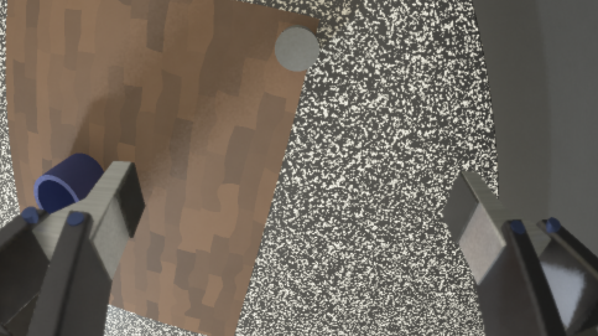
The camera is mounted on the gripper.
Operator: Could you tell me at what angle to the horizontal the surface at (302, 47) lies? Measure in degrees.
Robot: ~0 degrees
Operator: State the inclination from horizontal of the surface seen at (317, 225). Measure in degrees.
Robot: ~0 degrees
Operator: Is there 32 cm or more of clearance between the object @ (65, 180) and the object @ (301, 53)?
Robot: No
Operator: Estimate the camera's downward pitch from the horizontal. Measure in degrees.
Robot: ~64 degrees
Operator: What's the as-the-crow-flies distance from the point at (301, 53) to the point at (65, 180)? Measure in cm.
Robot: ~22 cm
